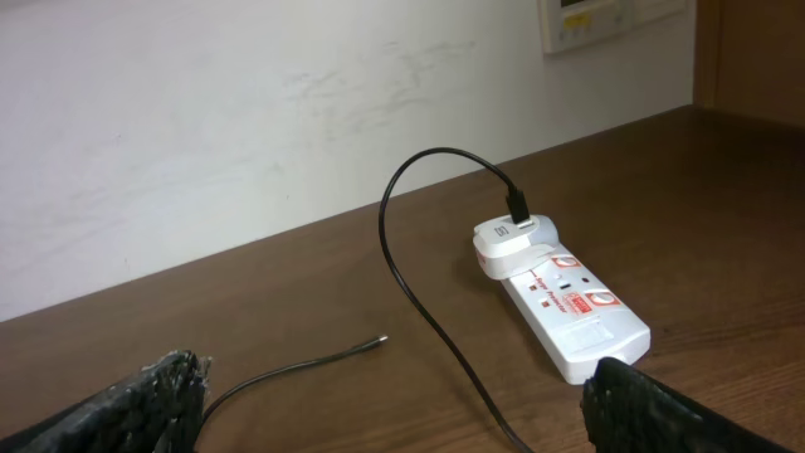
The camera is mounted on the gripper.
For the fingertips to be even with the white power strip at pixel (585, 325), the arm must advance 162 millimetres.
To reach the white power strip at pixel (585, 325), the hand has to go right.
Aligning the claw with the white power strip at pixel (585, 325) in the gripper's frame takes 131 millimetres right and 113 millimetres down.
